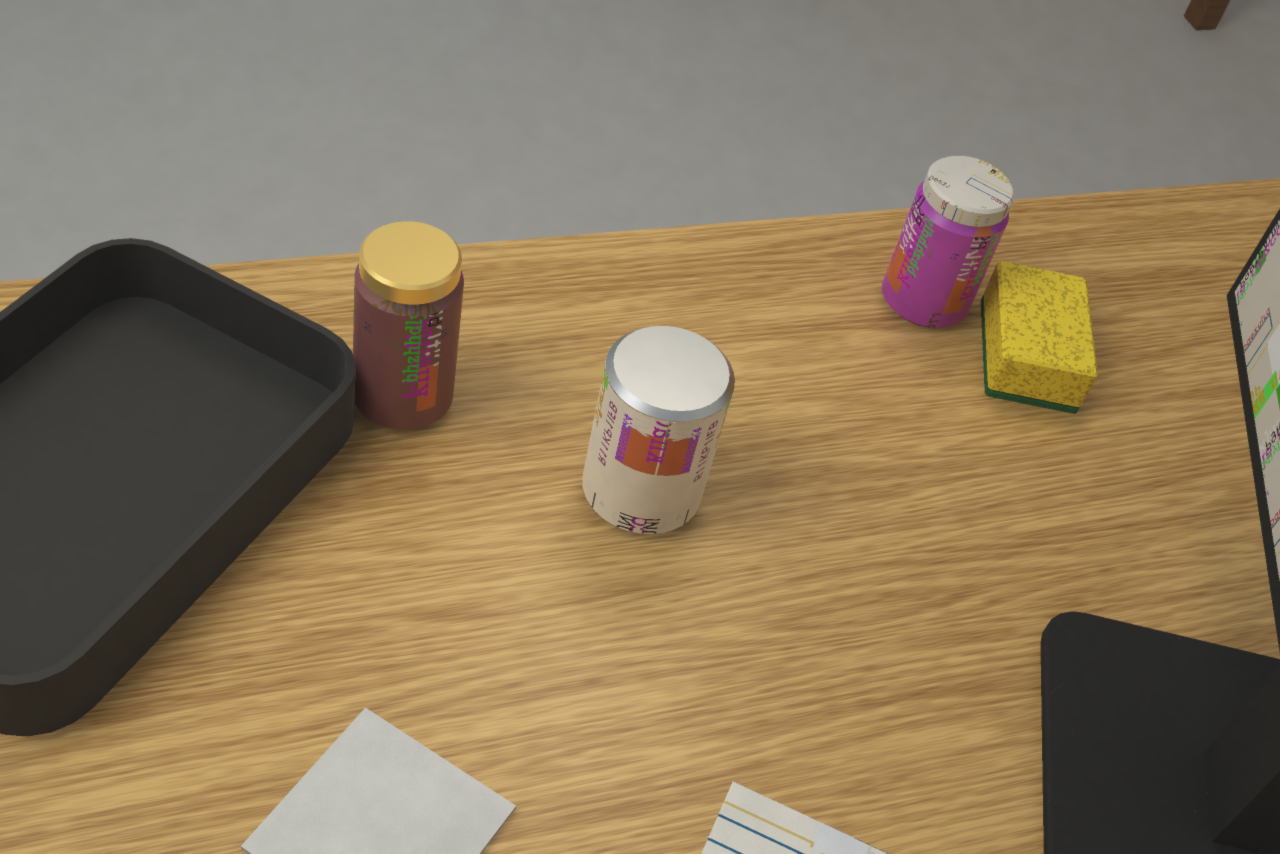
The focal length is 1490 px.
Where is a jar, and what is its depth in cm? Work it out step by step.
Pixel: (948, 241)
Opposite edges: (918, 324), (979, 160)
Span in pixels = sqrt((979 - 918)^2 + (324 - 160)^2) = 175 px
Real span: about 12.0 cm
Depth = focal length * real span / span in pixels = 1490 * 12.0 / 175 = 102.2 cm
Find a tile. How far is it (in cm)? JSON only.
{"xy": [382, 801], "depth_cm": 75.2}
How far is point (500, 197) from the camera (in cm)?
207.9
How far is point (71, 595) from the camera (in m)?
0.803
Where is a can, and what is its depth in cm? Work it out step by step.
Pixel: (656, 428)
Opposite edges: (637, 533), (679, 328)
Span in pixels = sqrt((679 - 637)^2 + (533 - 328)^2) = 209 px
Real span: about 12.5 cm
Depth = focal length * real span / span in pixels = 1490 * 12.5 / 209 = 89.1 cm
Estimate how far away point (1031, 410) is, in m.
1.022
